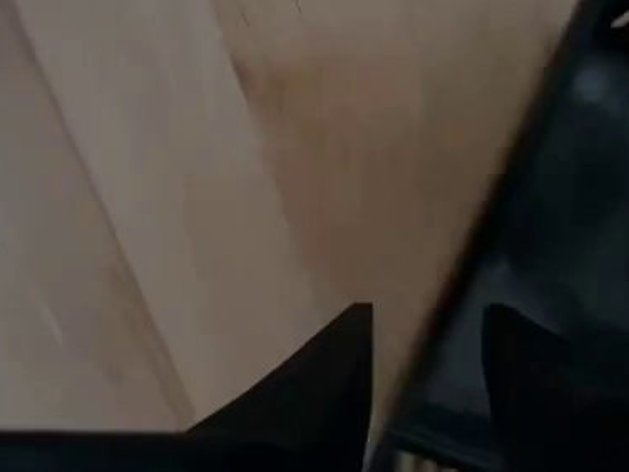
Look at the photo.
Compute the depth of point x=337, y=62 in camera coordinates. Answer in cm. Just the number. 15.0
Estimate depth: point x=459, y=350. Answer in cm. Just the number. 16.2
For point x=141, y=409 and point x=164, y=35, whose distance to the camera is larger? point x=141, y=409
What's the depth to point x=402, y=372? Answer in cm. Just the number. 16.9
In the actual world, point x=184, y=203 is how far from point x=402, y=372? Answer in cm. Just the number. 8.3
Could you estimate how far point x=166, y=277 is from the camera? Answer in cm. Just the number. 16.8
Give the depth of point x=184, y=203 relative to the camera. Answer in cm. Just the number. 16.1
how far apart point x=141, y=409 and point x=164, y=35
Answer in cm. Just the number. 11.2
